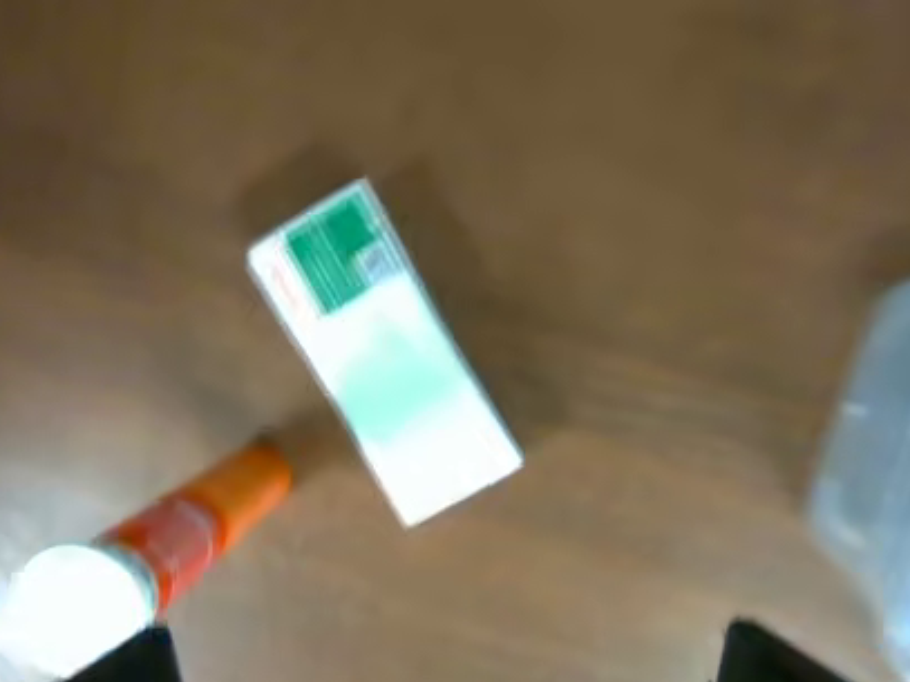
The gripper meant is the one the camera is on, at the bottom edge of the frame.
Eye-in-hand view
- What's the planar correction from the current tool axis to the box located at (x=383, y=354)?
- 2.8 cm left, then 3.2 cm down
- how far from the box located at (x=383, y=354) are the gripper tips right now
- 18.9 cm
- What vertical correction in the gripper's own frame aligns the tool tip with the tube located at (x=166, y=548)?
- 5.7 cm down
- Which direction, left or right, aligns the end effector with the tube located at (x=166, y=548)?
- left
